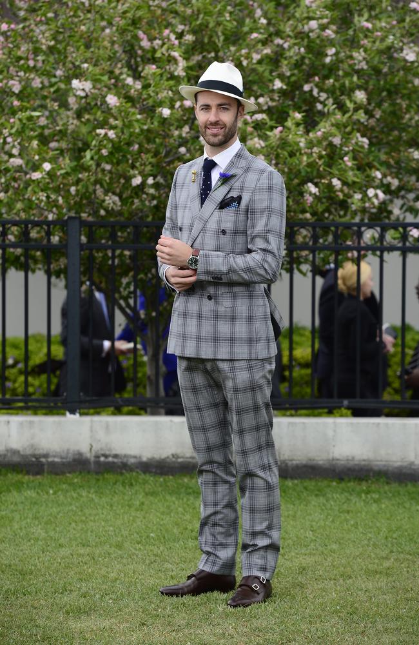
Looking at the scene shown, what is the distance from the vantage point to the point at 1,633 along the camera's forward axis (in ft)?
24.8

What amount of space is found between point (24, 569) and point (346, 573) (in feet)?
4.94

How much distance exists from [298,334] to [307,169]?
10721 mm

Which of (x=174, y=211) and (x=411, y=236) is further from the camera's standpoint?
(x=411, y=236)

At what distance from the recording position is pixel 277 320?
841 cm

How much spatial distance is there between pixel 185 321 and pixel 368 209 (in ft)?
22.0

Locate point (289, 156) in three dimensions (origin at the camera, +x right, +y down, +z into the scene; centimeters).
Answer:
(54, -113, 1331)

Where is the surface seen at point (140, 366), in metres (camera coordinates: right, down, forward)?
(-0.72, 0.46, 20.50)

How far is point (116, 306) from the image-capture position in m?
15.7

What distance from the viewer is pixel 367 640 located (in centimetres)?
742

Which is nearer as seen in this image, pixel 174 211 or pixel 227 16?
pixel 174 211

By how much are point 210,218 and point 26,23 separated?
6.31 meters

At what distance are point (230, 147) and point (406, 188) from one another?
745cm

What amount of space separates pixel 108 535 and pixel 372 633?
3.02 meters

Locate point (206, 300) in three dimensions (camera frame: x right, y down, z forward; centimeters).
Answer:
(-1, -9, 821)

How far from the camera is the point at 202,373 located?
8376 millimetres

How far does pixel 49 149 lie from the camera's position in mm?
13741

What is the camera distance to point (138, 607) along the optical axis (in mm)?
8190

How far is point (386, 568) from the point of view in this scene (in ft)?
30.4

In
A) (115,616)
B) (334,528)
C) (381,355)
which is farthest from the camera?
(381,355)

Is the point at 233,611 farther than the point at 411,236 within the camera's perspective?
No

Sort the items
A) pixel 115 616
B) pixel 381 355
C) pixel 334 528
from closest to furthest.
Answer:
pixel 115 616
pixel 334 528
pixel 381 355

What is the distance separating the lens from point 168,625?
7.80m
